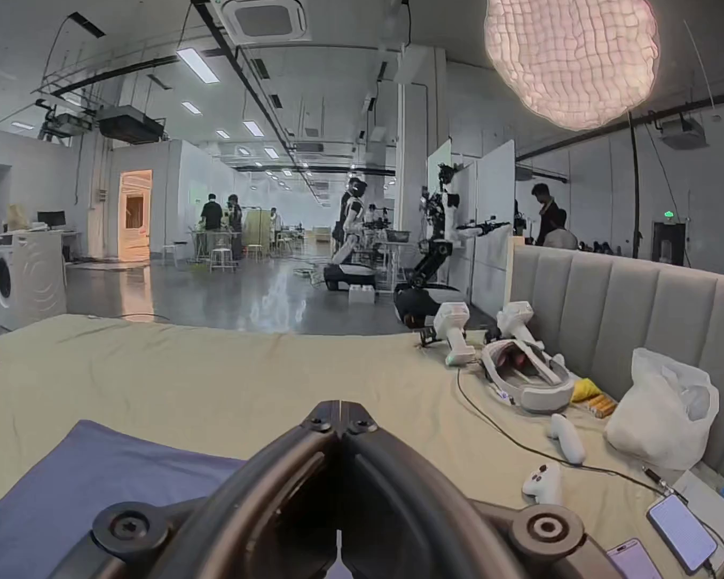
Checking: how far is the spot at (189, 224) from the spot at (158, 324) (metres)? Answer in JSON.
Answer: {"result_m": 6.49}
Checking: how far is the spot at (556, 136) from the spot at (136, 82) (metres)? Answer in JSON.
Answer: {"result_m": 10.48}
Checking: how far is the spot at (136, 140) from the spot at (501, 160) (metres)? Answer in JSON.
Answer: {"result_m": 7.56}
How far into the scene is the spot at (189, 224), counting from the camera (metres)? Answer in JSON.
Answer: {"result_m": 6.34}
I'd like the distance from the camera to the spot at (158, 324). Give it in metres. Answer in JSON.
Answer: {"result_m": 1.01}
